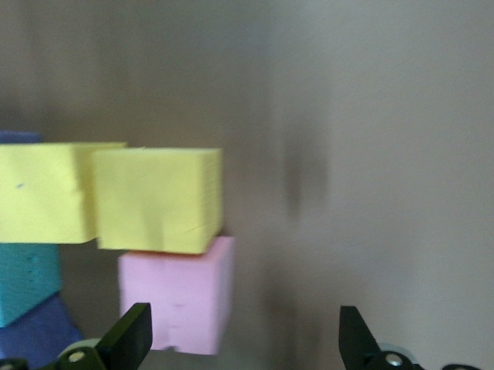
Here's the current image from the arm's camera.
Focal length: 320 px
Tell me whether the jaws would still fall short of the blue block at [44, 331] once pushed 0.2 m along their axis. Write 1 for yes and 0 for no.
0
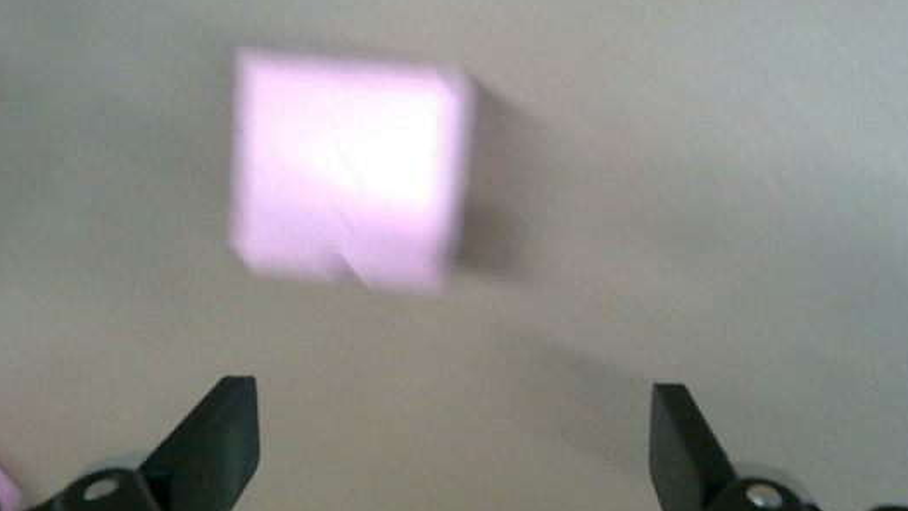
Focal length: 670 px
Tell me whether the jaws would still fall short of the purple block at [351, 147] once pushed 0.02 m along their axis. Write 1 for yes and 0 for no.
1
